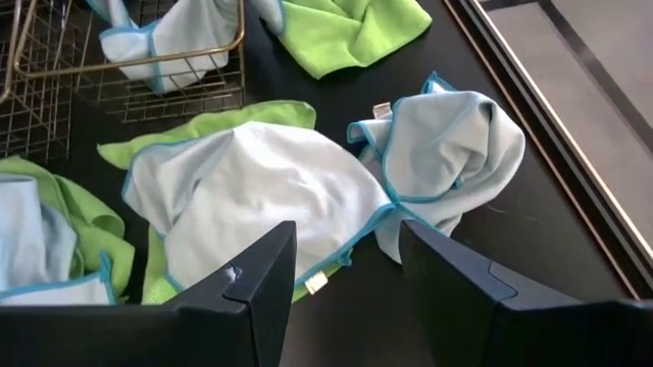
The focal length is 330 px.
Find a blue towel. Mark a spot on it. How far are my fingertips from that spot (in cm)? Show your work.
Where the fingertips would meet: at (357, 239), depth ≈ 10.9 cm
Blue towel: at (448, 153), depth ≈ 32.5 cm
Ahead = object depth - fingertip depth = 32.5 - 10.9 = 21.6 cm
Right of the fingertips ≈ 11.0 cm
Down from the fingertips ≈ -4.7 cm
Distance = √(ahead² + right² + down²) = √(21.6² + 11.0² + (-4.7)²) = 24.7 cm
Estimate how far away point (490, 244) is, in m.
0.35
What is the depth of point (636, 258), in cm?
33.1
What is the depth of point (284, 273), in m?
0.08
